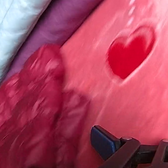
* **the surface at (143,155) → the surface at (24,29) length:** 27 cm
* **camera depth of the surface at (24,29):** 29 cm
* **depth reading for the surface at (21,16):** 28 cm
* **camera depth of the surface at (64,37):** 31 cm
* **the surface at (45,14) z-depth:** 29 cm
